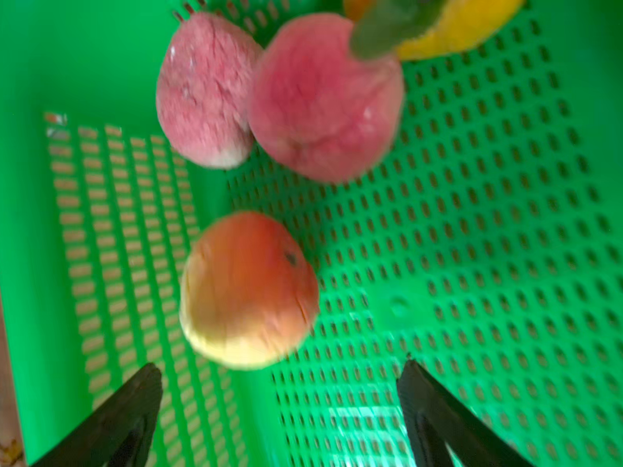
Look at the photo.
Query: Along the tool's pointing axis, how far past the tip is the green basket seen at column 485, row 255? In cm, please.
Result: Approx. 3.8 cm.
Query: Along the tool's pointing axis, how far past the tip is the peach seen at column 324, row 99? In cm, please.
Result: Approx. 3.9 cm.
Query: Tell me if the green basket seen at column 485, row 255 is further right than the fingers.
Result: Yes.
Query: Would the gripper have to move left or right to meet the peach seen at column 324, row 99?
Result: Right.
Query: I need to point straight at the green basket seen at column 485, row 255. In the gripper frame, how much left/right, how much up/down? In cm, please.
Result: 9.1 cm right, then 2.5 cm up.
